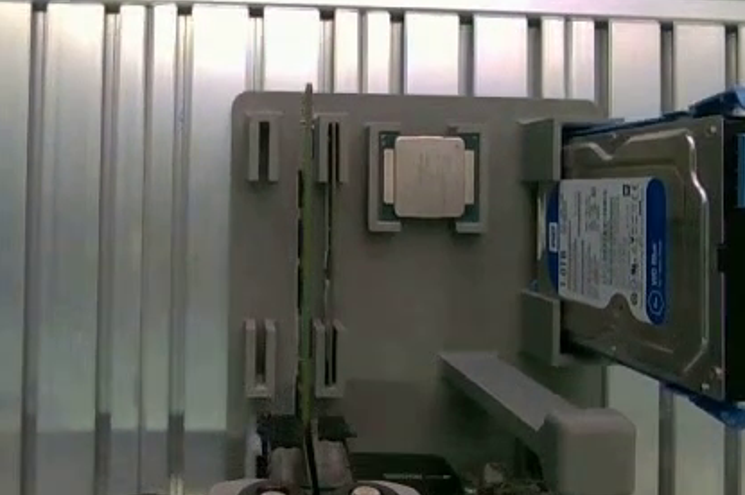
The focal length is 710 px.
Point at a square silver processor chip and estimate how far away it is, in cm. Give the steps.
Pixel: (428, 182)
Endpoints: (385, 177), (473, 177)
Apparent size = 473 - 385 = 88 px
Actual size ≈ 4.7 cm
Depth = focal length · actual size / apparent size = 710 · 4.7 / 88 = 37.9 cm
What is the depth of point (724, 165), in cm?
24.5
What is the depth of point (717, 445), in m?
0.41
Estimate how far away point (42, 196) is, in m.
0.39
